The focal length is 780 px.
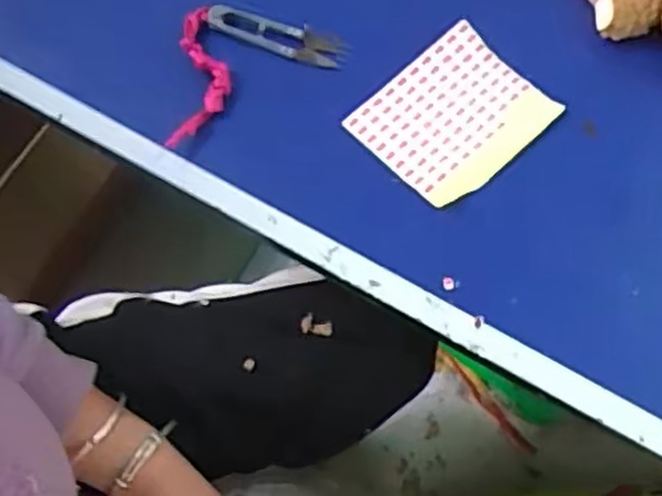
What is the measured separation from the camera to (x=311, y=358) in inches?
21.54

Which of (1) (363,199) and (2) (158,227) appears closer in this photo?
(1) (363,199)

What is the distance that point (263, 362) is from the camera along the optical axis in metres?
0.546

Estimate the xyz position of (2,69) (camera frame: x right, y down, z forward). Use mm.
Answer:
(-230, -125, 540)

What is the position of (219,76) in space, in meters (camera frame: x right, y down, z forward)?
(-0.077, -0.118, 0.532)

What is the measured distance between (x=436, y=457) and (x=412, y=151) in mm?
551

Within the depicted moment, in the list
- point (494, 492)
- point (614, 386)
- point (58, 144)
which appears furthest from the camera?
point (494, 492)

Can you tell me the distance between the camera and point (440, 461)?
96.7cm

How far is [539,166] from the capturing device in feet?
1.736

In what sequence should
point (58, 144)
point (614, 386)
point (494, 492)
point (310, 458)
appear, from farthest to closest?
point (494, 492), point (58, 144), point (310, 458), point (614, 386)

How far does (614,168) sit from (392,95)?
160 mm

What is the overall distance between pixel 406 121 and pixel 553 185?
0.358 feet

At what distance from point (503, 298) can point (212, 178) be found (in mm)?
206

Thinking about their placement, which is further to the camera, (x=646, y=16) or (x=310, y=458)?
(x=310, y=458)

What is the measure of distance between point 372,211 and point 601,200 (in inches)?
6.10

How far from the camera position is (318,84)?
21.64 inches

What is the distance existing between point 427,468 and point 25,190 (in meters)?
0.578

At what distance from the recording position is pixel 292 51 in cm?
55.5

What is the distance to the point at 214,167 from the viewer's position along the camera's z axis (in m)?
0.526

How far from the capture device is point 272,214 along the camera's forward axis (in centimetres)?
51.0

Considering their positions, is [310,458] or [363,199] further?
[310,458]

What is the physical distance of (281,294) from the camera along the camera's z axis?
570mm

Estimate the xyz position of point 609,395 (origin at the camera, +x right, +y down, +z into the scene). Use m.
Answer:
(0.169, 0.089, 0.473)
